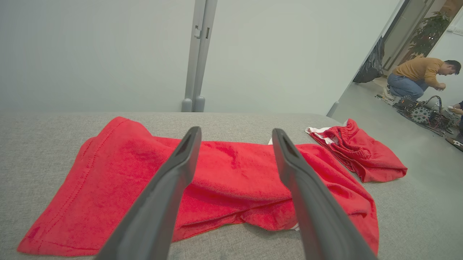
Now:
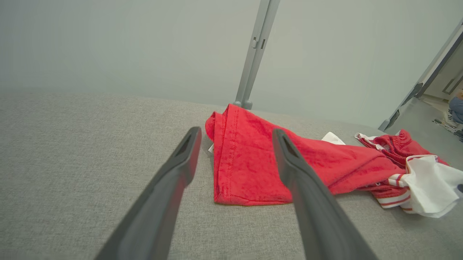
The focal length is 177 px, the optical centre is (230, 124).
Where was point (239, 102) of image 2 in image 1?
[189, 99]
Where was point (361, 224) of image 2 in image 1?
hidden
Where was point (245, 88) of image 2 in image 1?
[194, 83]
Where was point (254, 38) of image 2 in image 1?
[196, 26]
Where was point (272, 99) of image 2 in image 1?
[226, 93]
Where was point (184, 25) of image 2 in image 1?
[105, 13]
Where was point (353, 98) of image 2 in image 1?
[305, 84]
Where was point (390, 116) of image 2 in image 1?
[339, 98]
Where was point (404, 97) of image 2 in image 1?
[351, 79]
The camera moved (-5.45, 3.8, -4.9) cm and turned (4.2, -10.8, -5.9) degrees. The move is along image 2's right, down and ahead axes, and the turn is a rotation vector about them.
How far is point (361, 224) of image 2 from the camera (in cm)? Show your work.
Same point in image 1: hidden, so can't triangulate
Estimated depth ≈ 22.1 cm
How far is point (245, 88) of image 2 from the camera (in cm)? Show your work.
Same point in image 1: (194, 83)
Lens distortion: small
Corrected for the turn = (194, 83) rotated by (-4.2, 10.8, 5.9) degrees = (232, 95)
Shift in x = 232 - 245 = -13 px
Pixels from centre = 232 - 230 = 2 px
Depth = (focal length * move right - pixels from centre * move ahead) / shift = (177 * (-5.45) - 2 * (-4.9)) / (-13) = (-964.65 - (-9.8)) / (-13) = -954.85 / (-13) = 73.5 cm
